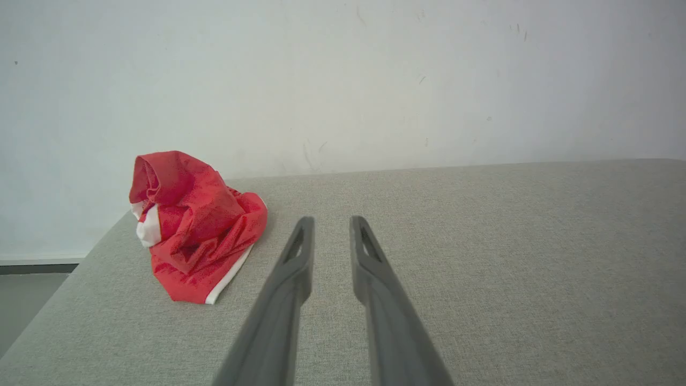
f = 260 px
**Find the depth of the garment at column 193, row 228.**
0.244 metres

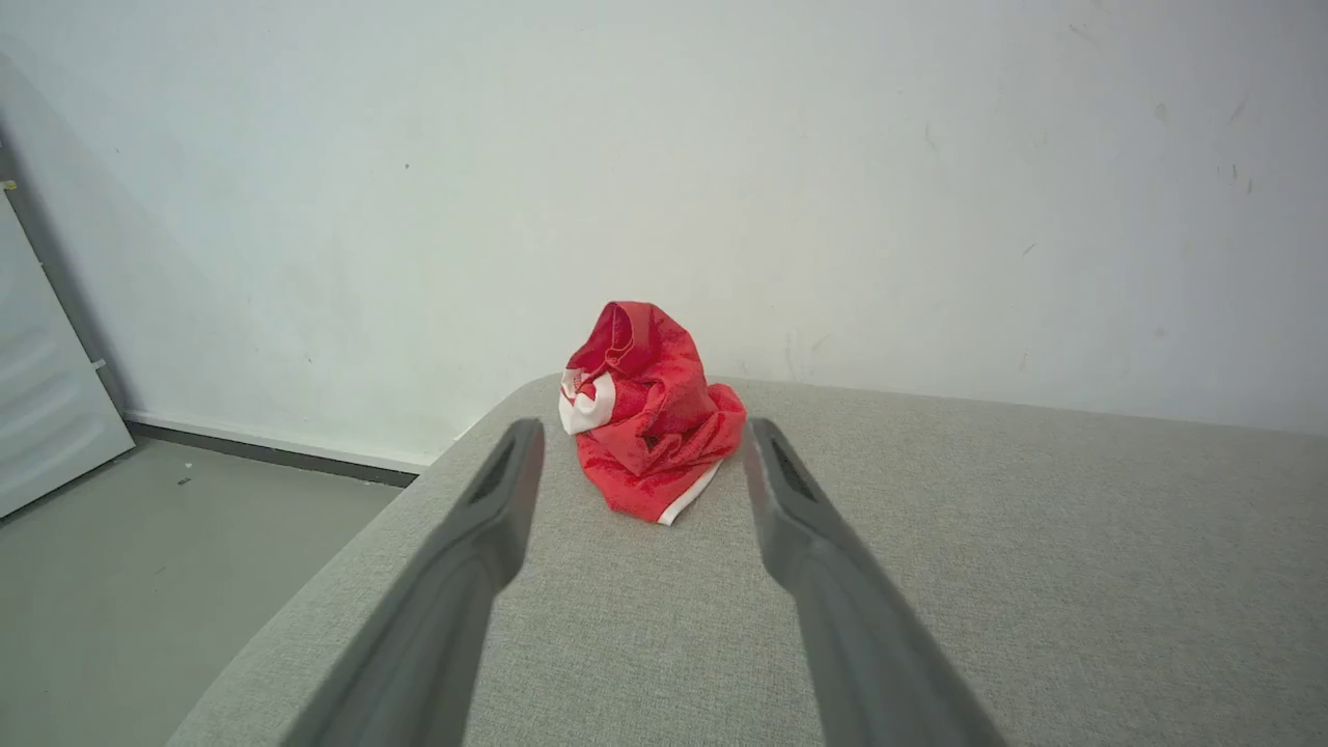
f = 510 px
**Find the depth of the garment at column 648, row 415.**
0.324 metres

